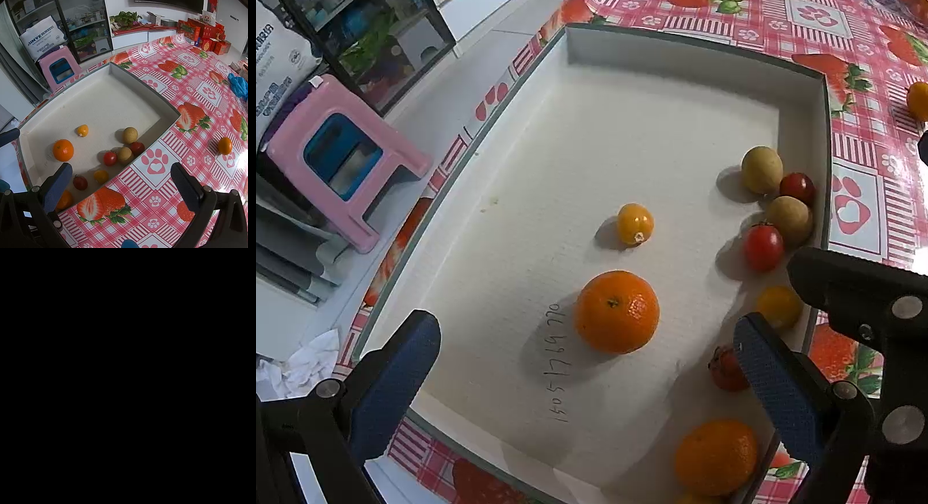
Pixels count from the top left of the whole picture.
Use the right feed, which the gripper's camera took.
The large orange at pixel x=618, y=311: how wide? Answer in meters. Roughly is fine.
Around 0.04 meters, I'd say.
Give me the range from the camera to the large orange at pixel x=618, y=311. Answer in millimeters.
Looks like 148 millimeters.
